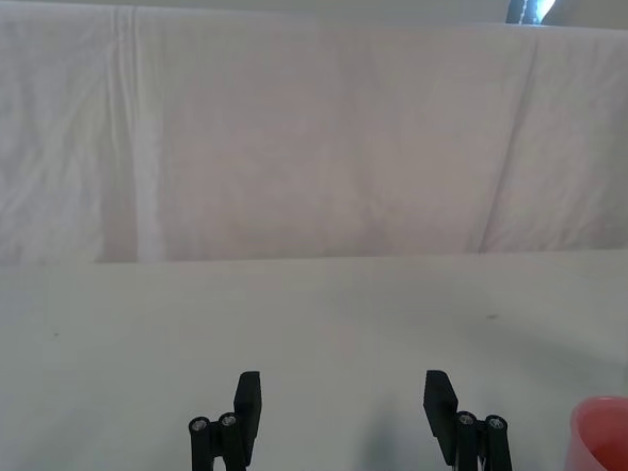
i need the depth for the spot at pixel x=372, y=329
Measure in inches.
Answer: approx. 17.1 in
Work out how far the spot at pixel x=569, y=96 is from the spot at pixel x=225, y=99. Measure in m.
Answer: approx. 0.463 m
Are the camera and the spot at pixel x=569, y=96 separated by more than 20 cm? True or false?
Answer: true
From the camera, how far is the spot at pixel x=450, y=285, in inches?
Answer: approx. 20.5 in
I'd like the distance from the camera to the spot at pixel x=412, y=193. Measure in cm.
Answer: approx. 61.3 cm
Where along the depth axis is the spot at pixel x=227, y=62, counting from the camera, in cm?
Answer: approx. 50.2 cm
